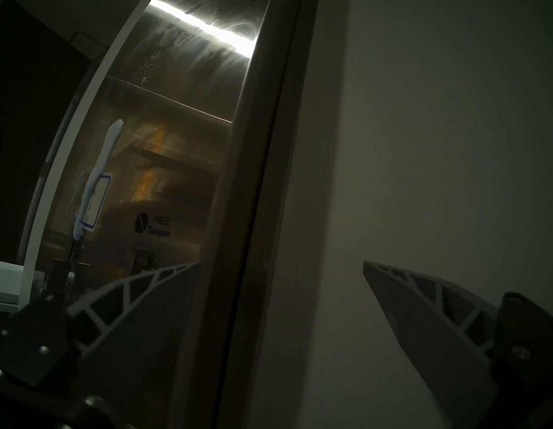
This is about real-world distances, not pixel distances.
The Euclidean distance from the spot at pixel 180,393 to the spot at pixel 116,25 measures 225.3 cm.
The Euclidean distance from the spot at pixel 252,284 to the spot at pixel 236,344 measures 4.5 cm.
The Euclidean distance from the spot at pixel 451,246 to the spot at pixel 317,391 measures 12.7 cm.
